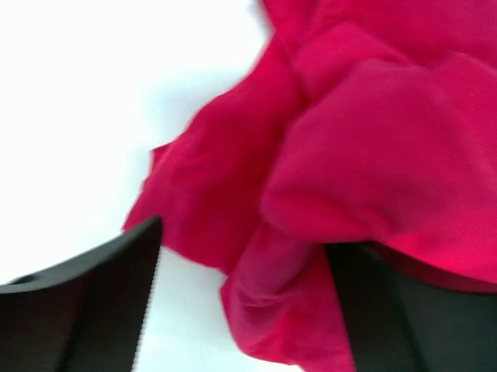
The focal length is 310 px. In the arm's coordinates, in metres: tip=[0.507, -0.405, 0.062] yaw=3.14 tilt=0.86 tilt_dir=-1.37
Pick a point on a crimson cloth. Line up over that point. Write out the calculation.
Crimson cloth: pixel (356, 136)
Where the gripper would land: (249, 220)
Error right in the picture ~ 0.049 m
Error up in the picture ~ 0.038 m
Picture right, in the arm's axes = (cos(yaw), sin(yaw)) = (cos(3.14), sin(3.14)) = (-1.000, 0.002)
Picture up, in the arm's axes = (-sin(yaw), cos(yaw)) = (-0.002, -1.000)
Move = error right * picture right + error up * picture up = 0.049 * (-1.000, 0.002) + 0.038 * (-0.002, -1.000) = (-0.049, -0.038) m
Target = tip + move = (0.507, -0.405) + (-0.049, -0.038) = (0.458, -0.443) m
Distance to move = sqrt((-0.049)**2 + (-0.038)**2) = 0.062 m
Lined up to begin with (within 0.02 m)? 0.062 >= 0.02, so no
